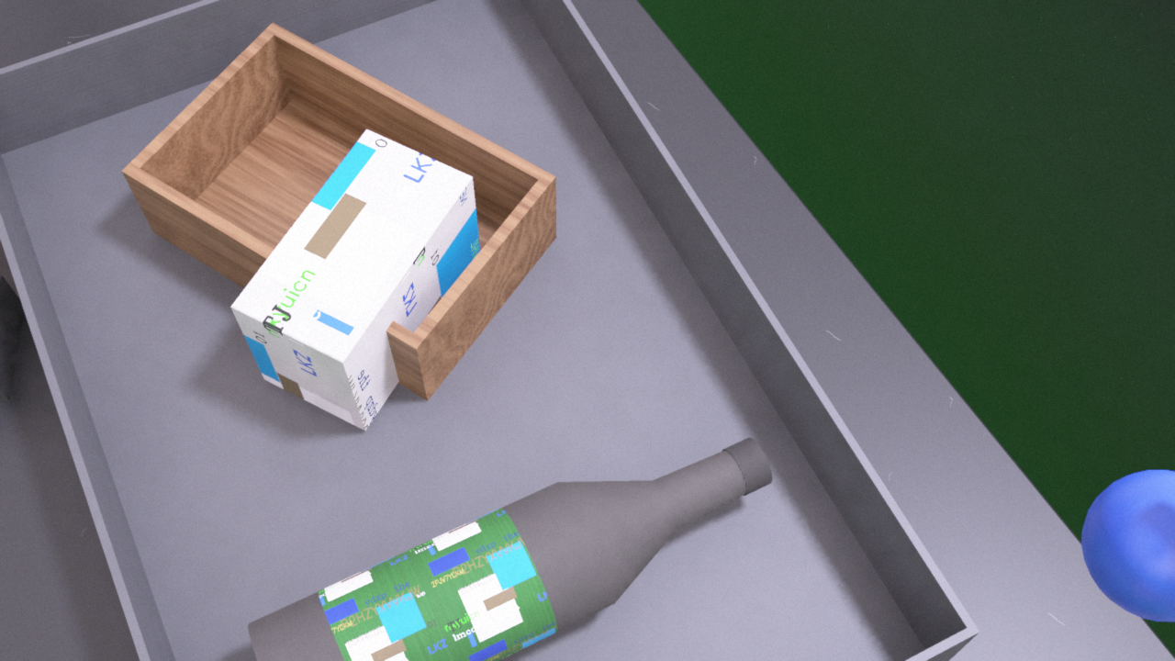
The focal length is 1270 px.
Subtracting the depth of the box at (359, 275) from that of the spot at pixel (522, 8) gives 0.230 m.
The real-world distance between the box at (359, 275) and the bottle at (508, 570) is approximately 0.193 m.
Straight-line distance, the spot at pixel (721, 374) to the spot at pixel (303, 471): 0.271 m.
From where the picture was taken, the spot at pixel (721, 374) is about 0.822 m away.
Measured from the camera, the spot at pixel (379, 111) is 0.858 m away.
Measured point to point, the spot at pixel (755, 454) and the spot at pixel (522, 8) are 0.419 m apart.
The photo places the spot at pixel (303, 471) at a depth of 0.785 m.
